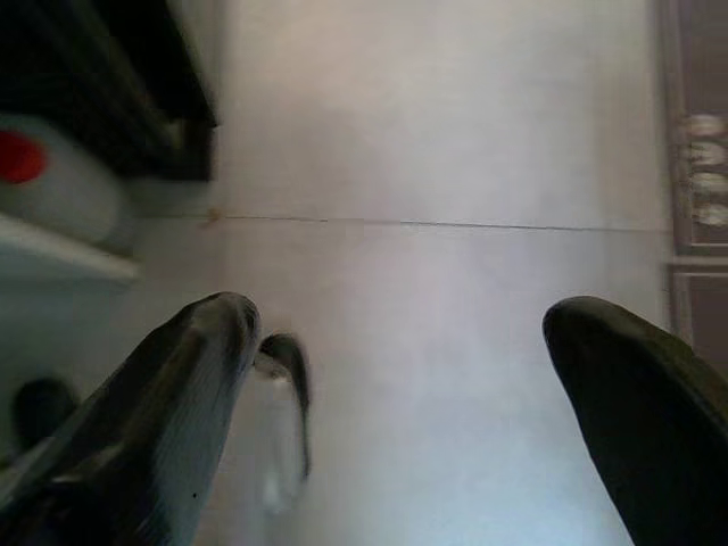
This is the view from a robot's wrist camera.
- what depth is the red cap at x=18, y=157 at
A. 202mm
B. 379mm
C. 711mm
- B. 379mm
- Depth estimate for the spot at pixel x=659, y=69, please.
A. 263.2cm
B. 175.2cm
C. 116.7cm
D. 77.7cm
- D. 77.7cm
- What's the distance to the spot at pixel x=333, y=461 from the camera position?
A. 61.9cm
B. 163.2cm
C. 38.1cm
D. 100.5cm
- A. 61.9cm
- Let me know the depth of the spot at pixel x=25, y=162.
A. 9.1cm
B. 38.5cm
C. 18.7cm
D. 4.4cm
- B. 38.5cm
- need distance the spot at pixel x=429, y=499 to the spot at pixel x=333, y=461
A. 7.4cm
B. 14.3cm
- B. 14.3cm
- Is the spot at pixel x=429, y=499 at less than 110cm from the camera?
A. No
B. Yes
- B. Yes
